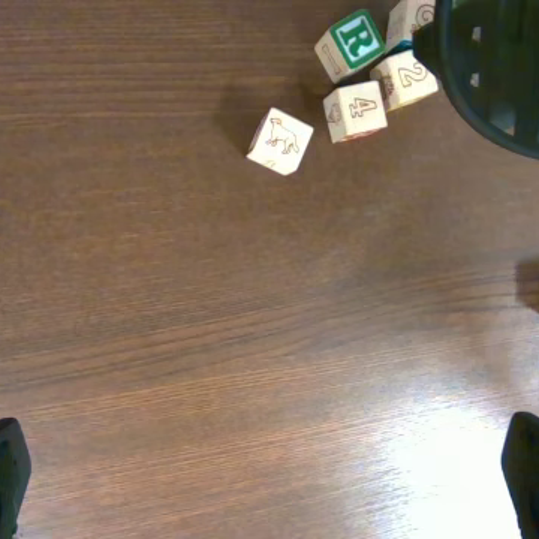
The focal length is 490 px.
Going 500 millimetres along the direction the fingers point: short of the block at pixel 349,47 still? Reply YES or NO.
NO

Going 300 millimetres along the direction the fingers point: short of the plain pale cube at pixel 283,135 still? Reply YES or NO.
NO

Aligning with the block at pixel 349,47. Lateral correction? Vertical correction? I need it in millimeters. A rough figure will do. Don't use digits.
Right fifty-one millimetres and up sixty-four millimetres

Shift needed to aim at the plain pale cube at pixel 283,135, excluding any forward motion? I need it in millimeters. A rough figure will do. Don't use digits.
Right nine millimetres and up fourteen millimetres

